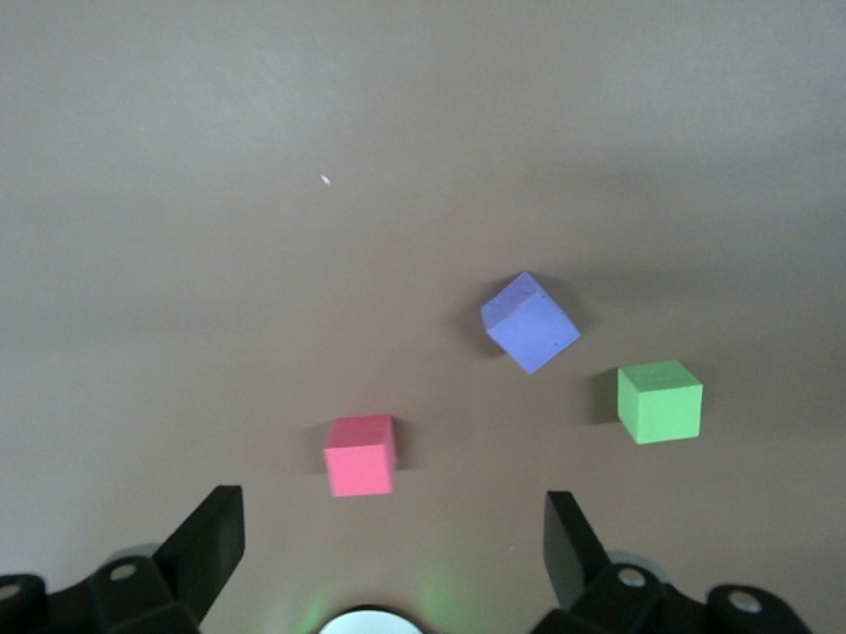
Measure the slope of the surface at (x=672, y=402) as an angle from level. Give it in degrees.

3°

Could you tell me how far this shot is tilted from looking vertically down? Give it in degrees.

20°

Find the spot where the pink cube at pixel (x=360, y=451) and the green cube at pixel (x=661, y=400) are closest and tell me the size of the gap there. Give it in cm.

23.6 cm

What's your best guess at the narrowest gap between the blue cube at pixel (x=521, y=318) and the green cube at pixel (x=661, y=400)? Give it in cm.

8.6 cm

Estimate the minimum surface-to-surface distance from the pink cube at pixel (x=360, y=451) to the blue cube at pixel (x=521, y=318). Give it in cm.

14.8 cm

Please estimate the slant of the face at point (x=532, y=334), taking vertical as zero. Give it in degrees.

87°

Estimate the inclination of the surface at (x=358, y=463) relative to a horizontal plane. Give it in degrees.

1°

